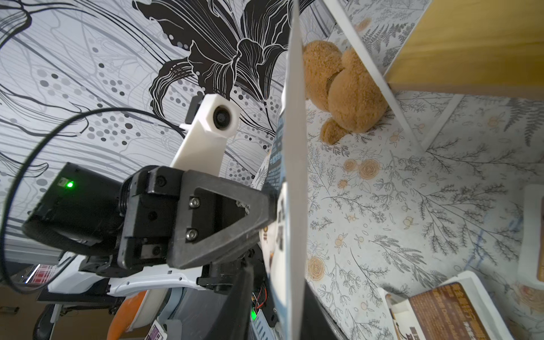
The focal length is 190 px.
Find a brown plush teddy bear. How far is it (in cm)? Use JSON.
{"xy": [342, 90], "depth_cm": 34.7}
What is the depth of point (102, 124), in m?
0.488
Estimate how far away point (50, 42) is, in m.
0.405
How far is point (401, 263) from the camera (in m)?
0.271
